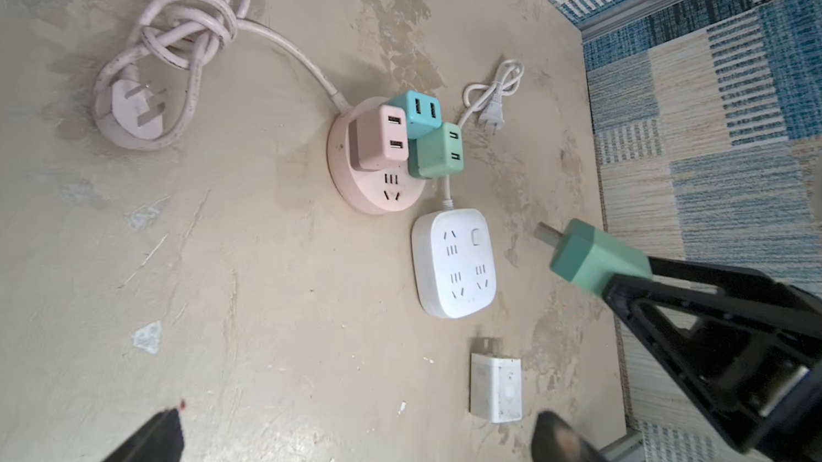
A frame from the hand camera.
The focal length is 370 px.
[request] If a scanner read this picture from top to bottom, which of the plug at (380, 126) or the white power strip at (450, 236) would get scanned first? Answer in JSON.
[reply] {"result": "the plug"}
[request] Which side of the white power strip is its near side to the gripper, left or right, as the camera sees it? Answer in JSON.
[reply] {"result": "left"}
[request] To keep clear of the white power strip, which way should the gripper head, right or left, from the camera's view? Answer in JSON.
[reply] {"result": "left"}
